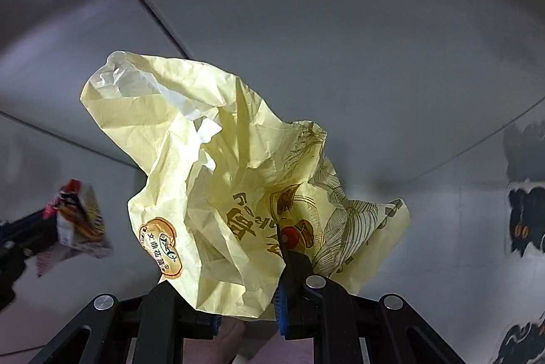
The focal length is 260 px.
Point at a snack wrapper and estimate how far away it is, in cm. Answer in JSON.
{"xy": [78, 222], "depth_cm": 13.8}
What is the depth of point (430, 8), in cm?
10.1
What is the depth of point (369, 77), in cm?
19.1
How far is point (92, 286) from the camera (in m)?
0.500
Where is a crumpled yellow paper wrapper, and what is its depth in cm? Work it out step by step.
Pixel: (228, 184)
Edges: (158, 268), (278, 118)
Span in the image = √((278 - 158)² + (268 - 118)²) = 192 px
Actual span ≈ 6.4 cm
Distance = focal length · actual span / span in the image = 260 · 6.4 / 192 = 8.7 cm
